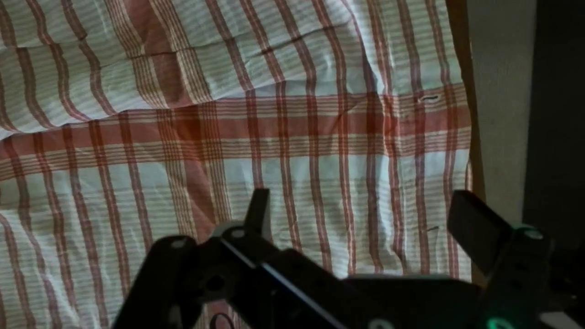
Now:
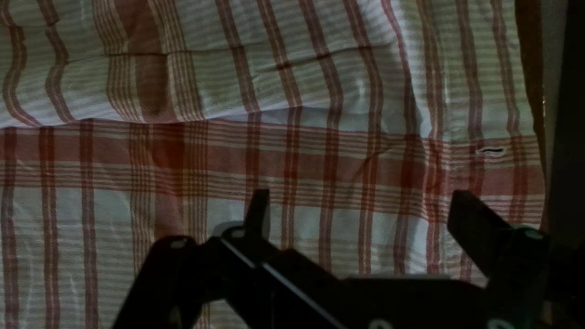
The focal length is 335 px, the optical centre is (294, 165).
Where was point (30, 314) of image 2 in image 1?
[106, 259]
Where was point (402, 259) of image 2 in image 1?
[373, 187]
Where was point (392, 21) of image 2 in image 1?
[346, 4]
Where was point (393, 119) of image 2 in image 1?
[356, 81]
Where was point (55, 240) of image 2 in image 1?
[115, 203]
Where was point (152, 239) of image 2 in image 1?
[187, 195]
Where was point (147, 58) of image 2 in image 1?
[161, 57]
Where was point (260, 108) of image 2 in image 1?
[254, 86]
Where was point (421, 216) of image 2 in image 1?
[384, 154]
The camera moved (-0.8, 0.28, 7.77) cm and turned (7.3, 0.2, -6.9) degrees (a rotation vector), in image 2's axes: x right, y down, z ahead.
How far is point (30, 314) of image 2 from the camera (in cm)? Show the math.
Match in image 1: (106, 259)
Lens distortion: small
Corrected for the turn = (106, 259) rotated by (-7.3, -0.2, 6.9) degrees = (84, 282)
Shift in x = 84 − 30 = 54 px
Pixels from centre = 84 − 294 = -210 px
Depth = (focal length × move right − pixels from centre × move ahead) / shift = (335 × (-0.8) − (-210) × 7.77) / 54 = (-268 − (-1631.7)) / 54 = 1363.7 / 54 = 25.3 cm
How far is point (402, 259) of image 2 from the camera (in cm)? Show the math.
Match in image 1: (373, 187)
Lens distortion: small
Corrected for the turn = (373, 187) rotated by (-7.3, -0.2, 6.9) degrees = (367, 240)
Shift in x = 367 − 402 = -35 px
Pixels from centre = 367 − 294 = 73 px
Depth = (focal length × move right − pixels from centre × move ahead) / shift = (335 × (-0.8) − 73 × 7.77) / (-35) = (-268 − 567.21) / (-35) = -835.21 / (-35) = 23.9 cm
